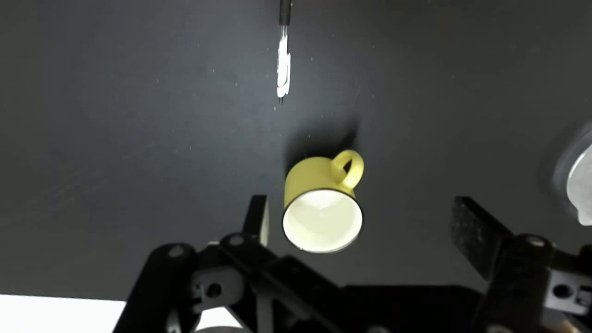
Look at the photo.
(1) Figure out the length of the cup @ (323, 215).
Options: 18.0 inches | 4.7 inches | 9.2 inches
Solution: 4.7 inches
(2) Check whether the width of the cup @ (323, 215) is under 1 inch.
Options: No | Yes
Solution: No
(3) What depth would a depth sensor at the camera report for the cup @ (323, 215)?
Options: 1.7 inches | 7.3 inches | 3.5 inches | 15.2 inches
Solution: 15.2 inches
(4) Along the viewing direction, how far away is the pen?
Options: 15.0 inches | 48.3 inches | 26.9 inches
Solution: 15.0 inches
